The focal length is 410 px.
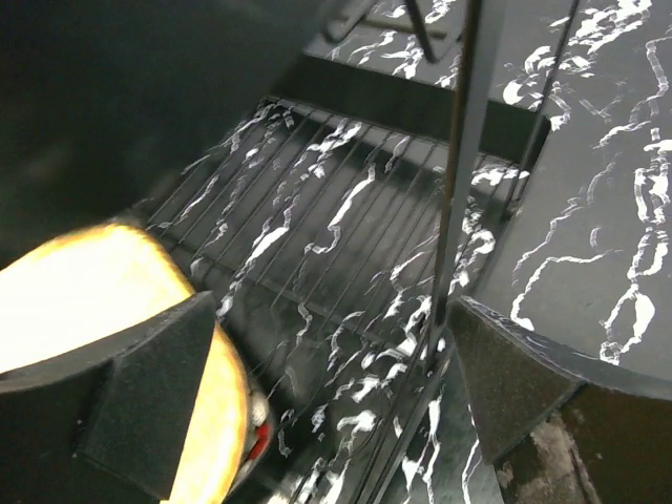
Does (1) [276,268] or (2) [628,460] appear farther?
(1) [276,268]

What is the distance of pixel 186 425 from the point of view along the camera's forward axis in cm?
12.4

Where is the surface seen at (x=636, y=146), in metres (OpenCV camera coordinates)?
(0.220, -0.080, 0.297)

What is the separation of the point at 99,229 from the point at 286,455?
176 millimetres

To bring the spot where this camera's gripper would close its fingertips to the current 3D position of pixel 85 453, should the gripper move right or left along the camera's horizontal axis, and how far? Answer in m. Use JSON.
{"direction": "left", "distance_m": 0.043}

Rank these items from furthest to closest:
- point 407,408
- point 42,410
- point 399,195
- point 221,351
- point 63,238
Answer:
point 399,195
point 63,238
point 407,408
point 221,351
point 42,410

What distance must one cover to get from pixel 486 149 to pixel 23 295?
11.73 inches

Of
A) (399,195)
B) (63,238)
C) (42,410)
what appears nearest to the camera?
(42,410)

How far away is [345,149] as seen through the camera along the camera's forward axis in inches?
12.71

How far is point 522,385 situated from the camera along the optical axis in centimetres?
9.5

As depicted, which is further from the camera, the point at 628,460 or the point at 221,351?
the point at 221,351

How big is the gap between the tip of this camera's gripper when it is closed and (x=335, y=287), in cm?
11.9

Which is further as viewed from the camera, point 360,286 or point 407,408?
point 360,286

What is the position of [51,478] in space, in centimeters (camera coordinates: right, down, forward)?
(-4.7, 3.6, 6.6)

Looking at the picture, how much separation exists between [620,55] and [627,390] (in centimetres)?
38.3

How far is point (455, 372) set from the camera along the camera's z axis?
0.775 ft

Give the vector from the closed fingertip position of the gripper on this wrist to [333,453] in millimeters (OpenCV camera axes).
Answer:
(0, 88, 72)

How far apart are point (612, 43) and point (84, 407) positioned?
1.474 feet

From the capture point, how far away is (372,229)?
0.286 m

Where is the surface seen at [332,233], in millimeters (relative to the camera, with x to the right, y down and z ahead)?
(-4, -16, 288)

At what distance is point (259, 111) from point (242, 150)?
1.74 inches

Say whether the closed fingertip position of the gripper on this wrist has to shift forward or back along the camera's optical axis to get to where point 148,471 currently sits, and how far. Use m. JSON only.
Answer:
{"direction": "back", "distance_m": 0.051}

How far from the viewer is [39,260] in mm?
245

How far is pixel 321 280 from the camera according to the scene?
0.271 meters

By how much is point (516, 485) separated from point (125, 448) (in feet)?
0.293

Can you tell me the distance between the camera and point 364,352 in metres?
0.246

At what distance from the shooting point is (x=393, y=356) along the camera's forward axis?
0.243 meters
